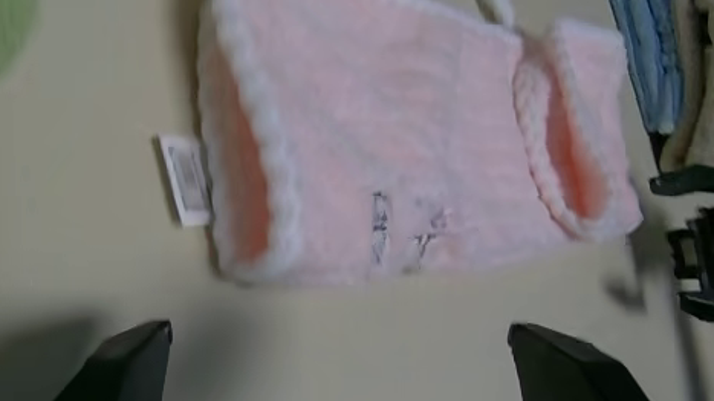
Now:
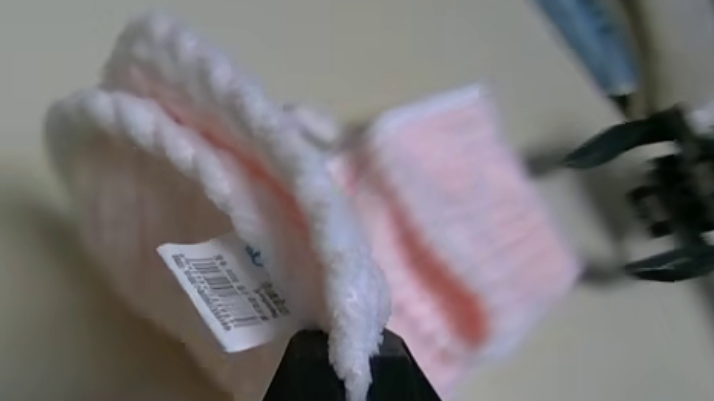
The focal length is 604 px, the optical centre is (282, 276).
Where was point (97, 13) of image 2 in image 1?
out of view
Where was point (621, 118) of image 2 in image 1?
[653, 154]
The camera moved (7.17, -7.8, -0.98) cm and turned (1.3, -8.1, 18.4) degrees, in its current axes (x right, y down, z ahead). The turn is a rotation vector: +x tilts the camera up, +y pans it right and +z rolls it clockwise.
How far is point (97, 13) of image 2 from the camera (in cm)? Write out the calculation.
Match in image 1: out of view, so can't triangulate
Estimated depth: about 26.6 cm
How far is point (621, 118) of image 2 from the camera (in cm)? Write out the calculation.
Match in image 1: (653, 154)
Lens distortion: small
With the camera's turn undone = (653, 154) rotated by (-1.3, 8.1, -18.4) degrees = (714, 21)
Disparity in y = 21 - 118 = -97 px
Pixels from centre = 21 - 276 = -255 px
Depth = (focal length * move down - pixels from centre * move ahead) / disparity = (604 * (-7.8) - (-255) * (-0.98)) / (-97) = (-4711.2 - 249.9) / (-97) = -4961.1 / (-97) = 51.1 cm
